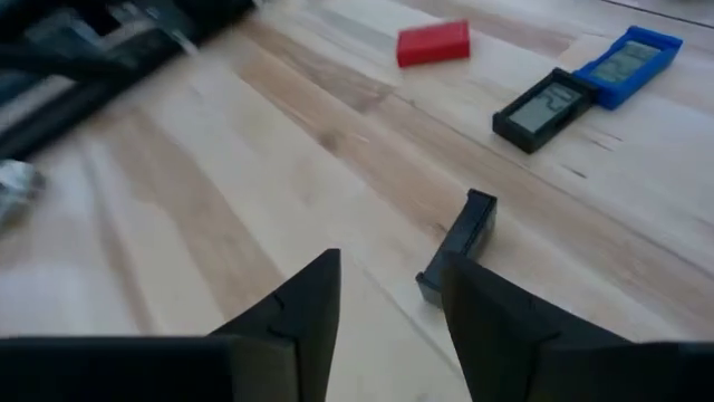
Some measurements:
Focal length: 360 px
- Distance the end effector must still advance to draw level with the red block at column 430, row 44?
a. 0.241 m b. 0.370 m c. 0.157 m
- a. 0.241 m
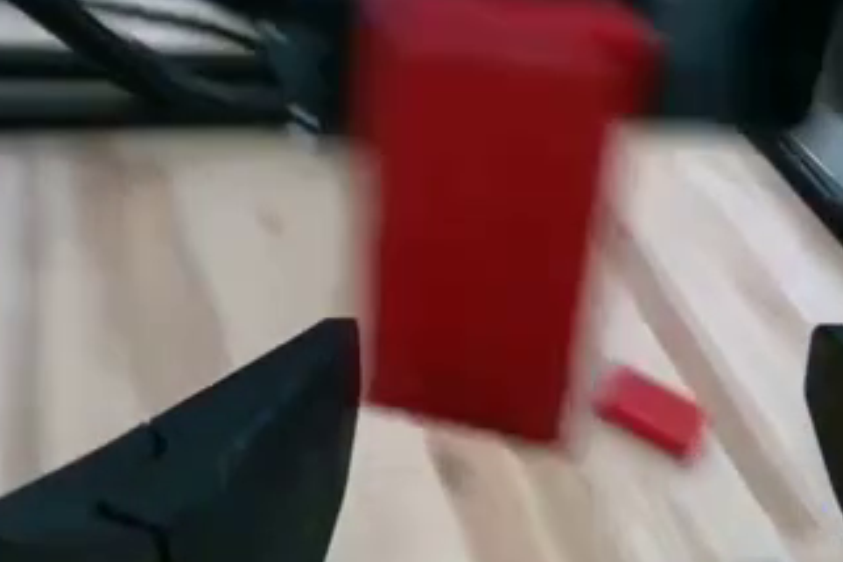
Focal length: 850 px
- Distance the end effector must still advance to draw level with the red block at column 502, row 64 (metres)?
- 0.012 m
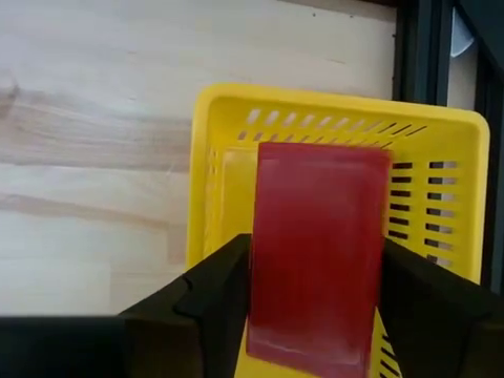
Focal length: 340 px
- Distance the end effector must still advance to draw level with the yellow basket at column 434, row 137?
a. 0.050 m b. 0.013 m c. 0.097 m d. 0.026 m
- a. 0.050 m
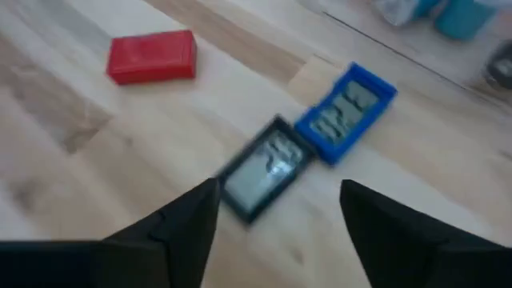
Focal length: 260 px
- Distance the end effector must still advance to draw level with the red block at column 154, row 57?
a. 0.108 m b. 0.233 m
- a. 0.108 m
